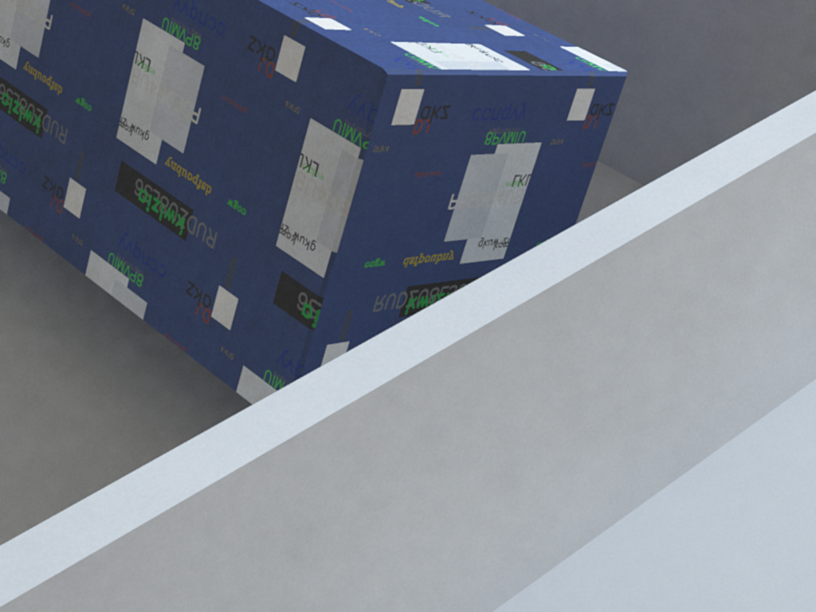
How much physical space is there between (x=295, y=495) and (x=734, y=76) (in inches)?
7.59

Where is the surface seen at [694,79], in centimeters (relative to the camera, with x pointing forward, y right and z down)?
(41.2, 7.1, -5.7)

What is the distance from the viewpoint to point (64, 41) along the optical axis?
0.358 m

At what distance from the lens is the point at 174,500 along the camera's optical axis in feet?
0.789

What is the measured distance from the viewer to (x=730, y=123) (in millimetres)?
410

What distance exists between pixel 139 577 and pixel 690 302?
5.13 inches

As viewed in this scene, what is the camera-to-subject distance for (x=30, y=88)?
1.206ft

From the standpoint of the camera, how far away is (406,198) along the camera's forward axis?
0.315 m

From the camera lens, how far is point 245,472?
0.248m

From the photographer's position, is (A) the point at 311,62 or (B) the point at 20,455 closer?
(A) the point at 311,62

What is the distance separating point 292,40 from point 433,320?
0.222 feet

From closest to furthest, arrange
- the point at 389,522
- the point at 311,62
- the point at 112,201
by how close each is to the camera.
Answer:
1. the point at 389,522
2. the point at 311,62
3. the point at 112,201

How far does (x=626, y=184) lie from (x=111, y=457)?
0.538ft

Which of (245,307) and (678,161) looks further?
(678,161)

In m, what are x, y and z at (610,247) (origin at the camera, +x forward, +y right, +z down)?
(0.293, 0.036, -0.010)

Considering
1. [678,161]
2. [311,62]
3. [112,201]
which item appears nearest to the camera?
[311,62]

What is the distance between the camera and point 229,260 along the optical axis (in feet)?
1.076

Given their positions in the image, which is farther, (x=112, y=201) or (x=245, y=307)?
(x=112, y=201)

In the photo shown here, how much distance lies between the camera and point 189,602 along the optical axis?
0.253 m

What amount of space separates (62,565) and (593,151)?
0.166 m

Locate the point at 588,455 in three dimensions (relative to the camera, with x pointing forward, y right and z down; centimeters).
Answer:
(32.2, 3.5, 2.9)

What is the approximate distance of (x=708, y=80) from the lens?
409 millimetres
